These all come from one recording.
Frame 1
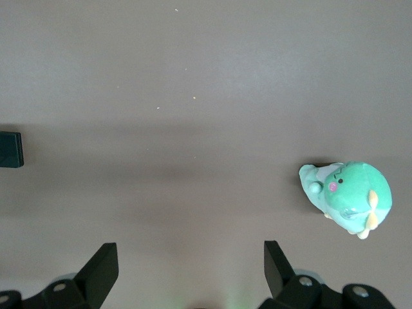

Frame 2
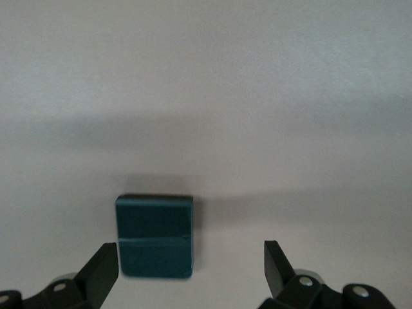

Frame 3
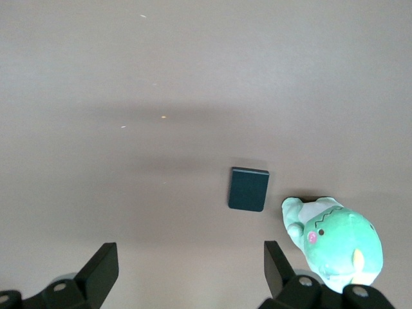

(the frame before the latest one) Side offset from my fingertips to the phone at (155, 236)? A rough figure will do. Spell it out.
Left: thirty-six millimetres
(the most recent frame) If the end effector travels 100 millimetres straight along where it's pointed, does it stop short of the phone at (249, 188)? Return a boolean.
True
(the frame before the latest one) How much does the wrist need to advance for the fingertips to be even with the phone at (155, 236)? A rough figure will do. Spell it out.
Sixty-one millimetres
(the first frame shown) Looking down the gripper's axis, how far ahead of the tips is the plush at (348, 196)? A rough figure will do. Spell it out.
Two hundred forty-one millimetres
